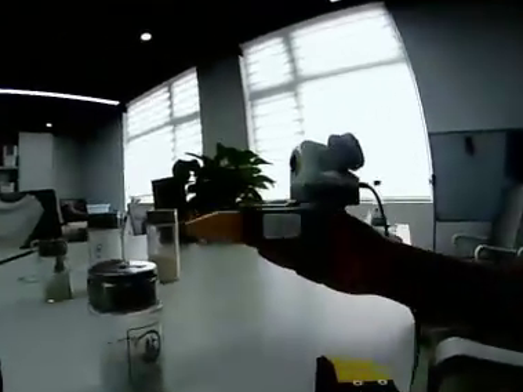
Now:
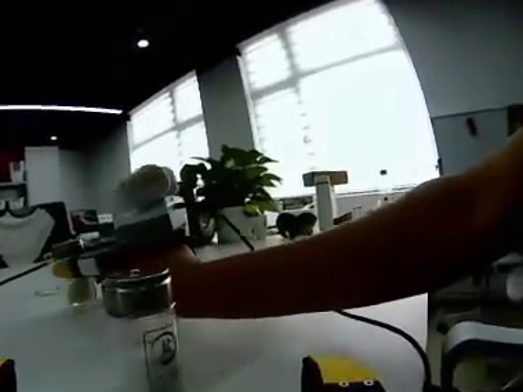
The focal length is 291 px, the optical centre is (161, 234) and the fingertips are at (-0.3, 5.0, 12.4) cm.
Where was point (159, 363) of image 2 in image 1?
[142, 362]
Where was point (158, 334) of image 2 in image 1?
[142, 332]
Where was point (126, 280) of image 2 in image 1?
[112, 275]
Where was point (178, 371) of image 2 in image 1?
[161, 371]
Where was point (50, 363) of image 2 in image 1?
[32, 353]
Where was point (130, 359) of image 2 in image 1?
[112, 356]
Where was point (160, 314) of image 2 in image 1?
[145, 311]
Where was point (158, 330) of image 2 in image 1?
[142, 328]
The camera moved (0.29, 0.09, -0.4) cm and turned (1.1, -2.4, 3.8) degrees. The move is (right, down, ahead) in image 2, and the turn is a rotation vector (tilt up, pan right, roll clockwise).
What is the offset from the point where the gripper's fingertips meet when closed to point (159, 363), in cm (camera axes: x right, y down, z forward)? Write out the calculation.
Match in image 1: (142, 362)
Lens distortion: small
Without the rotation = (142, 362) rotated by (-1.1, 2.4, -3.8) degrees = (163, 369)
Shift in y = 369 − 363 = 6 px, too small to triangulate
Depth by eye ≈ 16.1 cm
Right of the camera ≈ -0.1 cm
Down from the camera ≈ 7.7 cm
Offset = (right, down, depth) − fingertips = (-0.1, 7.7, 16.1) − (-0.3, 5.0, 12.4) = (0.2, 2.7, 3.7) cm
Is that point where the fingertips would close? no
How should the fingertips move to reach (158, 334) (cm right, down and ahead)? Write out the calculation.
Match in image 1: (142, 332)
Lens distortion: small
Without the rotation = (142, 332) rotated by (-1.1, 2.4, -3.8) degrees = (161, 339)
Shift in y = 339 − 334 = 5 px, too small to triangulate
Depth by eye ≈ 16.1 cm
Right of the camera ≈ -0.2 cm
Down from the camera ≈ 5.8 cm
Offset = (right, down, depth) − fingertips = (-0.2, 5.8, 16.1) − (-0.3, 5.0, 12.4) = (0.1, 0.8, 3.7) cm
Is that point where the fingertips would close? no
